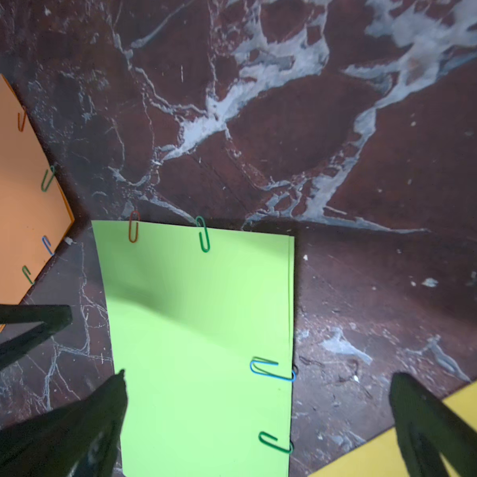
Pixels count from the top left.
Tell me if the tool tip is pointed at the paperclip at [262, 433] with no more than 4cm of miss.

Nope.

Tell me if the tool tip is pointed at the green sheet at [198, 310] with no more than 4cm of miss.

Nope.

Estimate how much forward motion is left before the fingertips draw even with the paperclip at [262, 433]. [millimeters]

Approx. 36mm.

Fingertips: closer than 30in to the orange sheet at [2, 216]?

Yep.

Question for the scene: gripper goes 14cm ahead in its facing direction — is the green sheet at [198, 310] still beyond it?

Nope.

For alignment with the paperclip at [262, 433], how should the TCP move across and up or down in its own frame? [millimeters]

Right by 3mm, then down by 91mm.

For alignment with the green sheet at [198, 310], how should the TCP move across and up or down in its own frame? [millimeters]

Left by 40mm, then down by 34mm.

